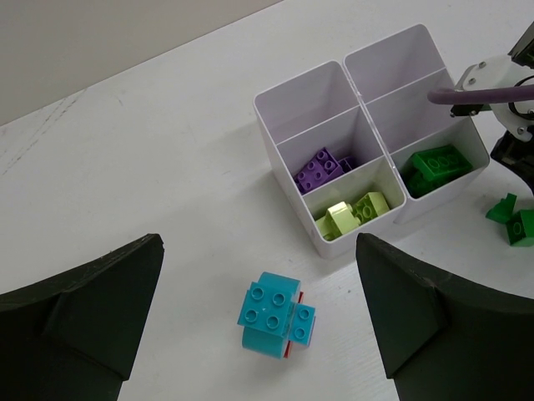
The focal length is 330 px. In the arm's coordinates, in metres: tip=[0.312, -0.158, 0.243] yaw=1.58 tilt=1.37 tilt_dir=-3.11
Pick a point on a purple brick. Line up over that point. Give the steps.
Purple brick: pixel (323, 167)
Where the gripper would land: (279, 289)
Offset right in the picture ≈ 0.043 m
Offset up in the picture ≈ 0.142 m
Picture right, in the arm's axes = (cos(yaw), sin(yaw)) = (cos(1.58), sin(1.58)) = (-0.009, 1.000)
Picture up, in the arm's axes = (-sin(yaw), cos(yaw)) = (-1.000, -0.009)
Move = offset right * picture right + offset up * picture up = 0.043 * (-0.009, 1.000) + 0.142 * (-1.000, -0.009) = (-0.142, 0.042) m
Target = tip + move = (0.312, -0.158) + (-0.142, 0.042) = (0.170, -0.116) m
Distance to move = sqrt((-0.142)^2 + 0.042^2) = 0.148 m
Lined up before the move (within 0.02 m)? 0.148 >= 0.02, so no
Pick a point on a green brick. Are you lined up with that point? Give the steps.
Green brick: pixel (520, 225)
Where the gripper would land: (279, 289)
Offset right in the picture ≈ 0.245 m
Offset up in the picture ≈ 0.081 m
Picture right, in the arm's axes = (cos(yaw), sin(yaw)) = (cos(1.58), sin(1.58)) = (-0.009, 1.000)
Picture up, in the arm's axes = (-sin(yaw), cos(yaw)) = (-1.000, -0.009)
Move = offset right * picture right + offset up * picture up = 0.245 * (-0.009, 1.000) + 0.081 * (-1.000, -0.009) = (-0.083, 0.244) m
Target = tip + move = (0.312, -0.158) + (-0.083, 0.244) = (0.229, 0.086) m
Distance to move = sqrt((-0.083)^2 + 0.244^2) = 0.258 m
Lined up (within 0.02 m)? 0.258 >= 0.02, so no
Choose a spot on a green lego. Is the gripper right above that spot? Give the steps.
Green lego: pixel (501, 212)
Where the gripper would land: (279, 289)
Offset right in the picture ≈ 0.237 m
Offset up in the picture ≈ 0.101 m
Picture right, in the arm's axes = (cos(yaw), sin(yaw)) = (cos(1.58), sin(1.58)) = (-0.009, 1.000)
Picture up, in the arm's axes = (-sin(yaw), cos(yaw)) = (-1.000, -0.009)
Move = offset right * picture right + offset up * picture up = 0.237 * (-0.009, 1.000) + 0.101 * (-1.000, -0.009) = (-0.103, 0.236) m
Target = tip + move = (0.312, -0.158) + (-0.103, 0.236) = (0.209, 0.078) m
Distance to move = sqrt((-0.103)^2 + 0.236^2) = 0.257 m
Lined up (within 0.02 m)? 0.257 >= 0.02, so no
